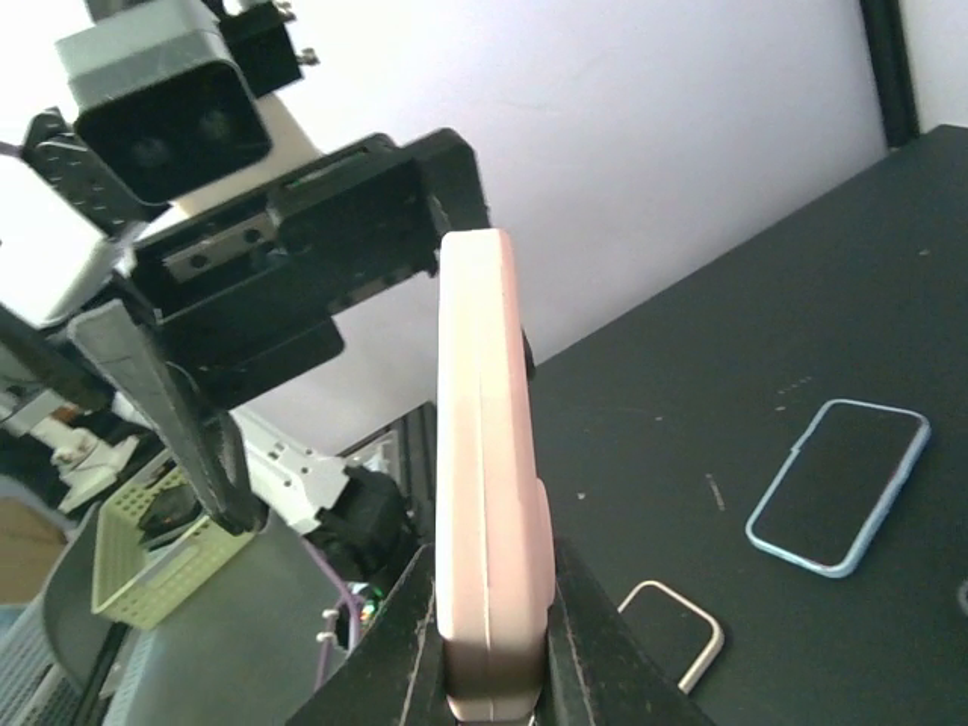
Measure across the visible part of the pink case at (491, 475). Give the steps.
True size ≈ 1.3 cm
Endpoints: (437, 475), (536, 475)
Size in the image = 536 − 437 = 99 px
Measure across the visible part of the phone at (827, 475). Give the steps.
True size ≈ 8.0 cm
Endpoints: (791, 454), (888, 510)
Size in the image = √((888 − 791)² + (510 − 454)²) = 112 px
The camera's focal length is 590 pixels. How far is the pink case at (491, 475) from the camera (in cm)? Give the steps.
Depth = focal length × true size ÷ size in the image = 590 × 1.3 ÷ 99 = 7.7 cm
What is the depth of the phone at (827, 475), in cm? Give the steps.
Depth = focal length × true size ÷ size in the image = 590 × 8.0 ÷ 112 = 42.1 cm
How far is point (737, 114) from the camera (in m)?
0.722
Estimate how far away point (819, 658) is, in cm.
37.5
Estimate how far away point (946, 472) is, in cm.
41.7
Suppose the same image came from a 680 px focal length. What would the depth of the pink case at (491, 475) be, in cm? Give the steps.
Depth = focal length × true size ÷ size in the image = 680 × 1.3 ÷ 99 = 8.9 cm
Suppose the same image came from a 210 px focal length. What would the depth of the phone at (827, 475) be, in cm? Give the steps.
Depth = focal length × true size ÷ size in the image = 210 × 8.0 ÷ 112 = 15.0 cm
